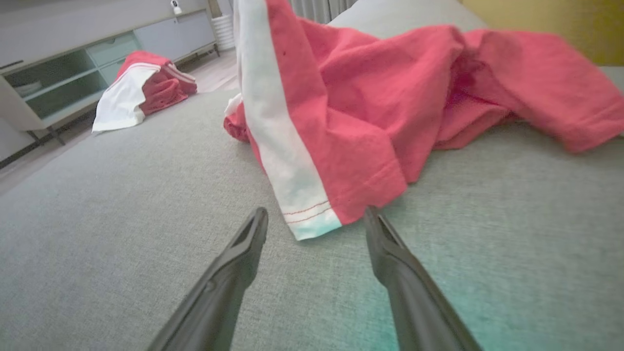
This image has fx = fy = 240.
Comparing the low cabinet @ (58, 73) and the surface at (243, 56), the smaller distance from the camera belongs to the surface at (243, 56).
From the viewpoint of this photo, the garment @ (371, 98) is 0.155 m away.
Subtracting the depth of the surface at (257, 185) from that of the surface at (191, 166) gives 0.044 m.
